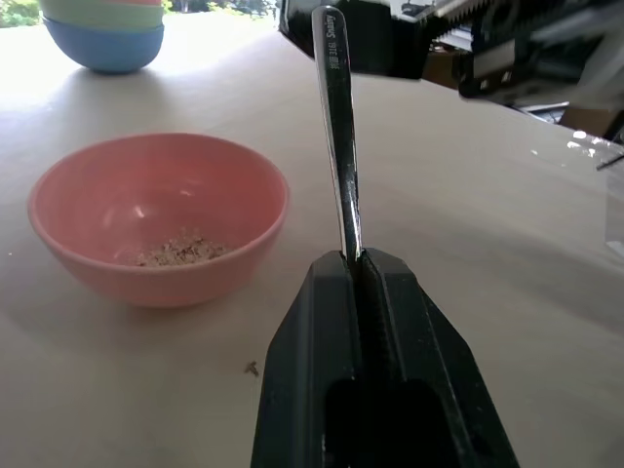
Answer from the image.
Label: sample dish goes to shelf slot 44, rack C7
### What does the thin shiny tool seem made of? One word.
Metal

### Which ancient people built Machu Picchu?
The Inca built Machu Picchu in the 15th century.

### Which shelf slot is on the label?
Shelf slot 44

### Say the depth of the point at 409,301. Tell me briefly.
The camera is 6.9 centimetres from the point at 409,301.

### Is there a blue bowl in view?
Yes, in the stack.

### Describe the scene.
A black gripper holds a thin, shiny tool above a pale tabletop. A round container with some crumbly material inside sits to the left, with a colourful stack behind it. Dark mechanical parts are visible at the upper right.

